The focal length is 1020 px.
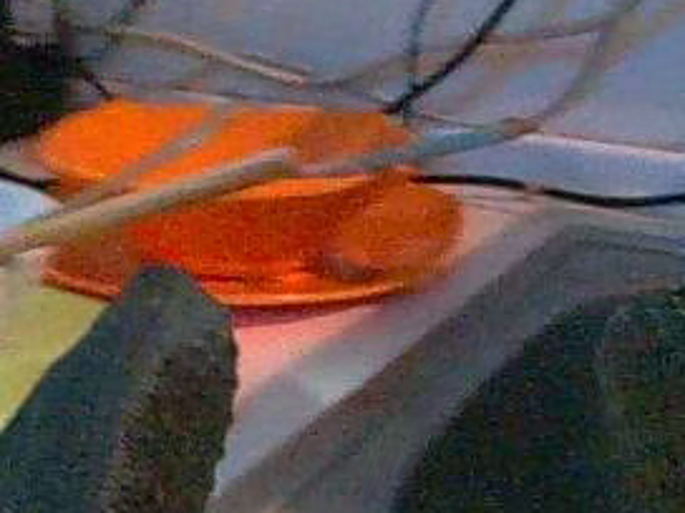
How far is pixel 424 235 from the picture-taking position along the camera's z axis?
48.0 cm

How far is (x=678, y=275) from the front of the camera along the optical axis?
476 mm

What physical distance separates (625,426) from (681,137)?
487 mm

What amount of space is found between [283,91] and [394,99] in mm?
83

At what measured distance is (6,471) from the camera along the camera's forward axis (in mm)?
70

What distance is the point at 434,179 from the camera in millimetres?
602

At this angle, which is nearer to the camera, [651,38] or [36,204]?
[36,204]

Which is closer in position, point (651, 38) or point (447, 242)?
point (447, 242)

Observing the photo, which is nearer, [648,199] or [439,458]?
[439,458]

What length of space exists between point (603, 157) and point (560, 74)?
0.054 m

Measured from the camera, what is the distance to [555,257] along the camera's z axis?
1.620 feet

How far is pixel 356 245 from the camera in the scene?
471 mm

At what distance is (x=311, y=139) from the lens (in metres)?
0.526

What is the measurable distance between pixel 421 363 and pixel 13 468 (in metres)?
0.314

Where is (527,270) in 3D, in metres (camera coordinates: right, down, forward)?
(0.088, 0.006, 0.480)

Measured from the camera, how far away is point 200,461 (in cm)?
9.1

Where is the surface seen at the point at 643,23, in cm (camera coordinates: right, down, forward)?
(16.4, -12.7, 54.3)
